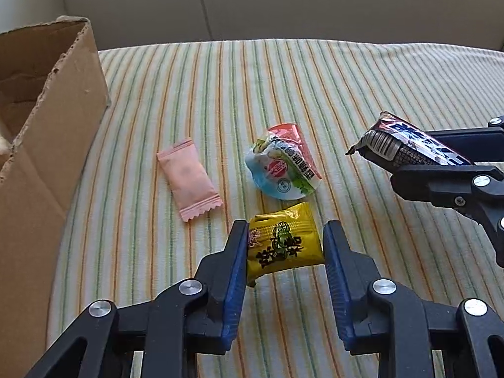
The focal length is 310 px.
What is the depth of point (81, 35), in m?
0.130
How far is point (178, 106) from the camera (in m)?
0.189
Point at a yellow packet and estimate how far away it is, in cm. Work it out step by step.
Pixel: (283, 238)
Edge pixels: (268, 214), (286, 269)
Apparent span = √((286 − 268)² + (269 − 214)²) = 58 px
Actual span ≈ 2.2 cm
Depth = focal length × actual span ÷ apparent span = 310 × 2.2 ÷ 58 = 11.8 cm
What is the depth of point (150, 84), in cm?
20.0
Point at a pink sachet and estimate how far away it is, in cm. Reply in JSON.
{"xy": [195, 194], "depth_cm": 14.7}
